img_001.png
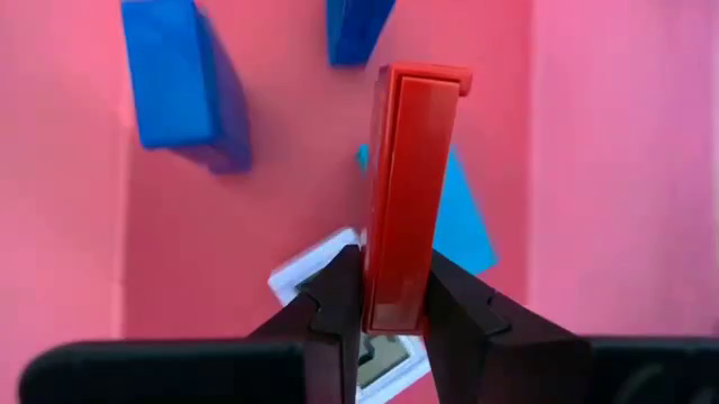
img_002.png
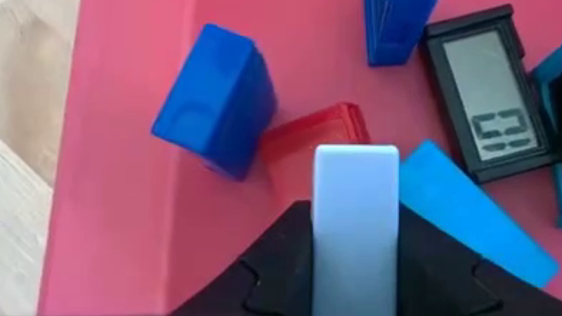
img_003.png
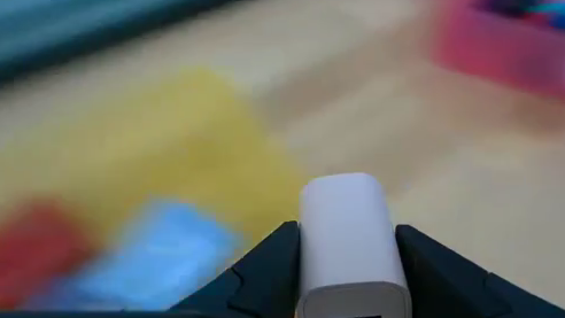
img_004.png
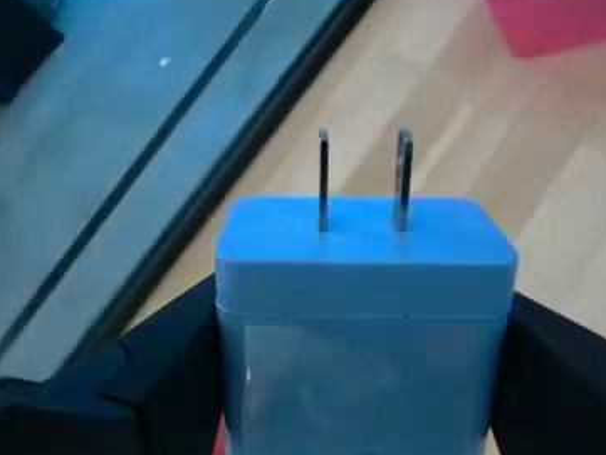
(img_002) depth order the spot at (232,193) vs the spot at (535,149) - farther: spot at (232,193)
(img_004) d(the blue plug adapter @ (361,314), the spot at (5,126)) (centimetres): 281.3
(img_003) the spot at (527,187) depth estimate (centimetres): 29.3
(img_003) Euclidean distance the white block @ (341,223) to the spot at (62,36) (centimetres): 31.4
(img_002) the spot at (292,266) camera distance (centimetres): 7.3
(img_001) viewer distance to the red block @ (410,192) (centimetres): 7.7
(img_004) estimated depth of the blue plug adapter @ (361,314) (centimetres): 8.1
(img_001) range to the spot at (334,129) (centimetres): 15.0
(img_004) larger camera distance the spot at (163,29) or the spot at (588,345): spot at (163,29)
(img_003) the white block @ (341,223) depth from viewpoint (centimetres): 9.2
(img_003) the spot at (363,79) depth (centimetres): 33.7
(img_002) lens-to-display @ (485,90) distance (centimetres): 16.4
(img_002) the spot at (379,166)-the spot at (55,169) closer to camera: spot at (379,166)
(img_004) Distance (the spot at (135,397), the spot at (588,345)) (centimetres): 6.0
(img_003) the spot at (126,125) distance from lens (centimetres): 28.5
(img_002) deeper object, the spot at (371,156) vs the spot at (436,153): spot at (436,153)
